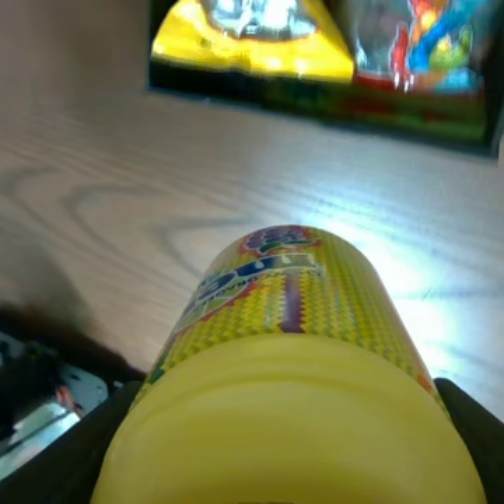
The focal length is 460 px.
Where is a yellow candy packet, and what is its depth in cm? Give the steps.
Position in the image: (259, 37)
Edges: (160, 28), (344, 42)
Size in the image = √((344 - 160)² + (42 - 28)²) = 185 px
Physical size ≈ 9.9 cm
Distance = focal length · physical size / size in the image = 460 · 9.9 / 185 = 24.6 cm
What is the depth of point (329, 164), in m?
0.315
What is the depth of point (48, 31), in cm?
38.0
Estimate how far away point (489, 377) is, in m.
0.318
